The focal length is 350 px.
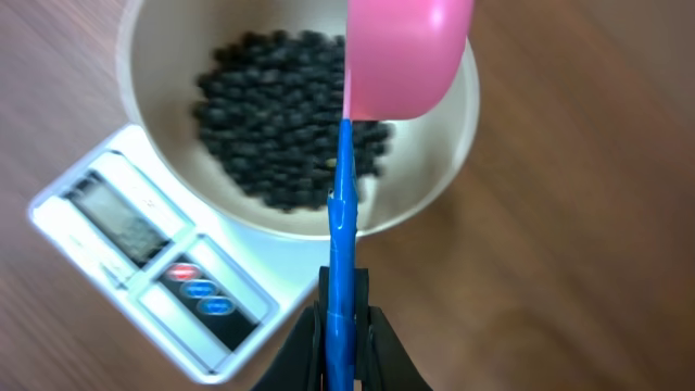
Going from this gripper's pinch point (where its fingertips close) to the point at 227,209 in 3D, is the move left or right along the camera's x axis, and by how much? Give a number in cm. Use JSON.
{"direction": "left", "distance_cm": 5.2}

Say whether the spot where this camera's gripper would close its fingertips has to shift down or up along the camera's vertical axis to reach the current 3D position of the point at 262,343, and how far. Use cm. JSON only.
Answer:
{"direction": "down", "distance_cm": 6.3}

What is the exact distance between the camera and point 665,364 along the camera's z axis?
29.7 cm

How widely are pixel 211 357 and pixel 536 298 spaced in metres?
0.247

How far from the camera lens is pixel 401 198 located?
0.187m

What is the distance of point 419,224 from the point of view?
0.896 feet

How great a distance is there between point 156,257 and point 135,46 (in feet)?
0.392

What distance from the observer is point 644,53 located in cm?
36.5

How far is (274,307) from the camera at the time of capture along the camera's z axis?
0.216 metres

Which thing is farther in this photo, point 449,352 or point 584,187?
point 584,187

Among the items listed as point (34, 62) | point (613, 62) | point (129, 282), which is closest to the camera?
point (129, 282)

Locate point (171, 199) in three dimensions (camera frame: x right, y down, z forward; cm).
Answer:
(-10.6, 0.3, 21.5)

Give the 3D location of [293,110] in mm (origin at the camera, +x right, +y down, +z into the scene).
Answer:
(-30, -50, 210)

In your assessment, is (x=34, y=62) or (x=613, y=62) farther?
(x=613, y=62)

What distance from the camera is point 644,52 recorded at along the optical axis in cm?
36.5

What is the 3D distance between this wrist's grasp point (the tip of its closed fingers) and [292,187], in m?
0.125

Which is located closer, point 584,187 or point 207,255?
point 207,255

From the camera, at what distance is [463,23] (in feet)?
0.355

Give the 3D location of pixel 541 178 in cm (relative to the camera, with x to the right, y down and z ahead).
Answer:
(17.4, -1.4, 30.8)

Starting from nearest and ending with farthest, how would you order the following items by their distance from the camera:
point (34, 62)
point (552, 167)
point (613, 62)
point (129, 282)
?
point (129, 282), point (34, 62), point (552, 167), point (613, 62)

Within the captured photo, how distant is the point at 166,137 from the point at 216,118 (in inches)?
1.72

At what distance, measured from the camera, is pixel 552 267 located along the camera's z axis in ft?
0.957

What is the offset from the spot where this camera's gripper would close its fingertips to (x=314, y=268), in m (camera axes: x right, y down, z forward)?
(-0.019, 0.012, 0.130)

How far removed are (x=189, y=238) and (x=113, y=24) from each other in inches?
6.72

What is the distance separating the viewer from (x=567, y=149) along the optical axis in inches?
12.62

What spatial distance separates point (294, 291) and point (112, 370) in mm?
118

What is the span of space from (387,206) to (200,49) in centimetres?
14.0
